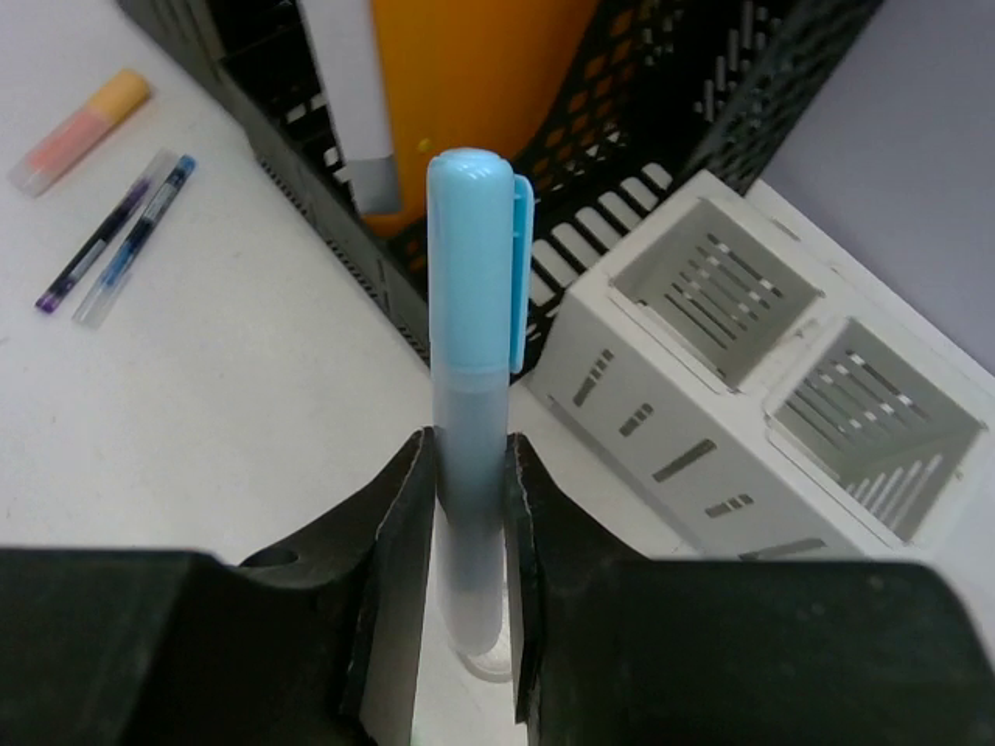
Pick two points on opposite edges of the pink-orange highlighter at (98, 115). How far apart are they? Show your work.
True span ≈ 11.6 cm
Opposite edges: (19, 187), (142, 77)
Span in pixels = √((142 − 19)² + (187 − 77)²) = 165 px
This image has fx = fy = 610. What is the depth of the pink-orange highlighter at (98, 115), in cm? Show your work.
Distance = focal length × true span ÷ span in pixels = 610 × 11.6 ÷ 165 = 42.9 cm
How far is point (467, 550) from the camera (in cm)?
15.1
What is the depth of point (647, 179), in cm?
46.7
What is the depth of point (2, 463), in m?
0.352
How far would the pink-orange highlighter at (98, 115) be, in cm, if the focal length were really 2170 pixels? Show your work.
Distance = focal length × true span ÷ span in pixels = 2170 × 11.6 ÷ 165 = 152.6 cm
